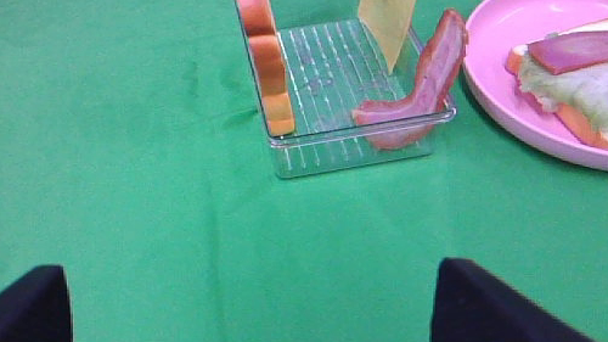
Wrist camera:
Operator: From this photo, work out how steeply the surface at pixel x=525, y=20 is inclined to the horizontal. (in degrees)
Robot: 23 deg
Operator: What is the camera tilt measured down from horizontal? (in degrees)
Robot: 52 deg
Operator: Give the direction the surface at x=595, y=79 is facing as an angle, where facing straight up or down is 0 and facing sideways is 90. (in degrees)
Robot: 4 deg
